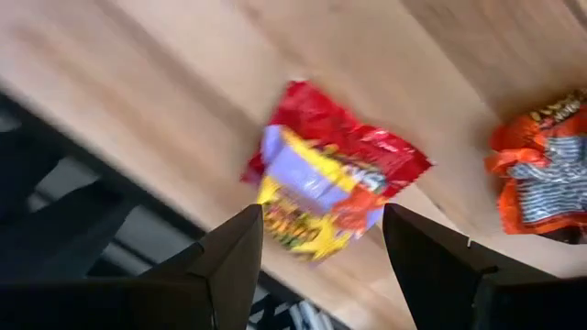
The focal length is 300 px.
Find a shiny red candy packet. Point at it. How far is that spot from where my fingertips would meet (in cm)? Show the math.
Where the fingertips would meet: at (328, 215), depth ≈ 10.9 cm
Shiny red candy packet: at (386, 163), depth ≈ 15.0 cm
Forward = object depth − fingertip depth = 15.0 − 10.9 = 4.1 cm
Right of the fingertips ≈ 3.3 cm
Down from the fingertips ≈ -1.9 cm
Straight-line distance = √(forward² + right² + down²) = √(4.1² + 3.3² + (-1.9)²) = 5.6 cm
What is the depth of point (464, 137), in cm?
14.9
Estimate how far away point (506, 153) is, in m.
0.129
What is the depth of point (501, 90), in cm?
13.4
